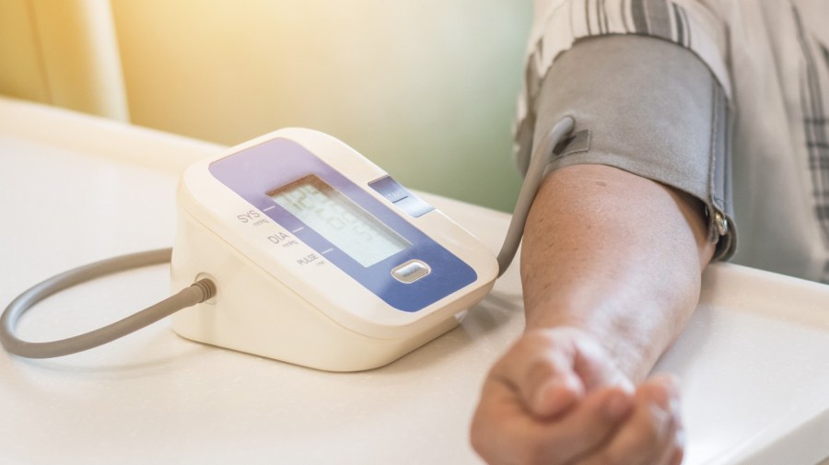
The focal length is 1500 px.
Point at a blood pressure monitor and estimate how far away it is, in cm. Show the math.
Location: (318, 256)
Edges: (180, 223), (484, 295)
Size in the image = sqrt((484 - 180)^2 + (295 - 223)^2) = 312 px
Physical size: about 14.3 cm
Distance from the camera = focal length * physical size / size in the image = 1500 * 14.3 / 312 = 68.8 cm
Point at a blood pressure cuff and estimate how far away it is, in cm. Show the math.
Location: (642, 120)
Edges: (555, 59), (730, 186)
Size in the image = sqrt((730 - 555)^2 + (186 - 59)^2) = 216 px
Physical size: about 11.5 cm
Distance from the camera = focal length * physical size / size in the image = 1500 * 11.5 / 216 = 79.9 cm
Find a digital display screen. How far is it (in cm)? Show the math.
Location: (338, 219)
Edges: (279, 188), (395, 252)
Size in the image = sqrt((395 - 279)^2 + (252 - 188)^2) = 132 px
Physical size: about 6.3 cm
Distance from the camera = focal length * physical size / size in the image = 1500 * 6.3 / 132 = 71.6 cm
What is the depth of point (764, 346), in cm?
70.9
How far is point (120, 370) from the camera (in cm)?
68.4
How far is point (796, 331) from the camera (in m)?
0.72
